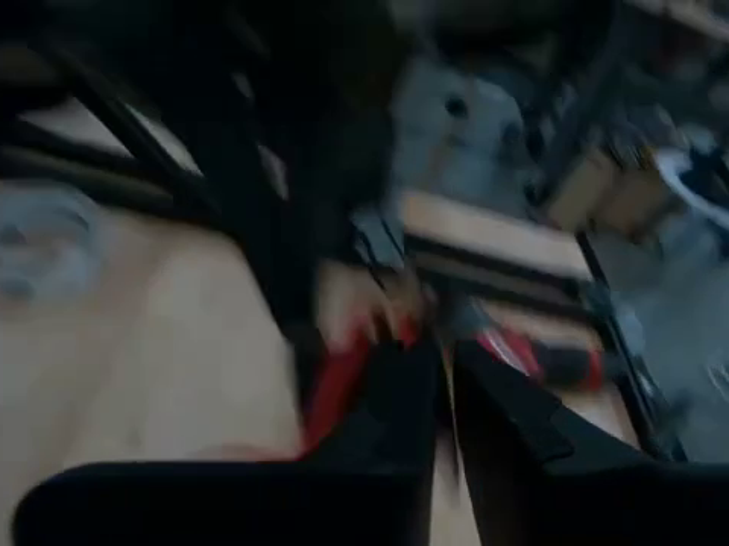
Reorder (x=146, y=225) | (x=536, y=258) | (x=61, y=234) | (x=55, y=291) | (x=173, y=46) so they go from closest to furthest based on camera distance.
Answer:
(x=173, y=46) → (x=55, y=291) → (x=61, y=234) → (x=146, y=225) → (x=536, y=258)

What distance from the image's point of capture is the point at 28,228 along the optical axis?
0.464 m

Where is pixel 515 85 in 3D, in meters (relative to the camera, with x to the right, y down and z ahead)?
(0.789, -0.977, 2.526)

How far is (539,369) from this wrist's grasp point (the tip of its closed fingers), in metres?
0.385

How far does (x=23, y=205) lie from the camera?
452mm

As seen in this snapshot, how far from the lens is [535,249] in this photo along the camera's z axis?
69.7cm

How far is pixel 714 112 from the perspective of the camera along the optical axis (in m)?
2.066

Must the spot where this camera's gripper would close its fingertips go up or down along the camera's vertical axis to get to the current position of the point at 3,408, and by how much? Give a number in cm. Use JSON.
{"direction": "down", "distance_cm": 7.7}

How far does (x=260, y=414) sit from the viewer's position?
1.356 feet

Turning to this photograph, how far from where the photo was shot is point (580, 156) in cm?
221.3

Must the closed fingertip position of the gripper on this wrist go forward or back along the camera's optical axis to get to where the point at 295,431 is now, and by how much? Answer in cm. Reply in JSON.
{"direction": "forward", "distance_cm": 30.3}

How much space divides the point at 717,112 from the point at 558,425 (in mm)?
2618

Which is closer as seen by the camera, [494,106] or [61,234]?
[61,234]

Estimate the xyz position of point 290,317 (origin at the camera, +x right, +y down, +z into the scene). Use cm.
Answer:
(-1.9, 1.2, 13.0)

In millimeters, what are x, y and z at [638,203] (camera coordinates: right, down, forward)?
(1311, -330, 2273)

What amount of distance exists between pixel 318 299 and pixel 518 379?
0.208ft

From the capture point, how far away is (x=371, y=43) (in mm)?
121

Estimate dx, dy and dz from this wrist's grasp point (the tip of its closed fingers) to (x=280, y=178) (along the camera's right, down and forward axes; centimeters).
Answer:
(-3.9, -4.3, 1.9)

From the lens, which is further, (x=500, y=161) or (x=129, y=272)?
(x=500, y=161)

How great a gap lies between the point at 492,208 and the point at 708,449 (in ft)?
4.082

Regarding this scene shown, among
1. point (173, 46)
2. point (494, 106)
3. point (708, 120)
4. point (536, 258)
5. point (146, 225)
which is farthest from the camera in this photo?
point (494, 106)

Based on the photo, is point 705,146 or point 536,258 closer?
point 536,258

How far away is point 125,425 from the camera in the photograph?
1.238ft

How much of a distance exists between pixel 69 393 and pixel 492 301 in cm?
43.3

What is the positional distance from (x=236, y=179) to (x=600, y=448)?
100 millimetres

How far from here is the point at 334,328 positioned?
499 millimetres

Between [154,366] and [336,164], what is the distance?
0.348m
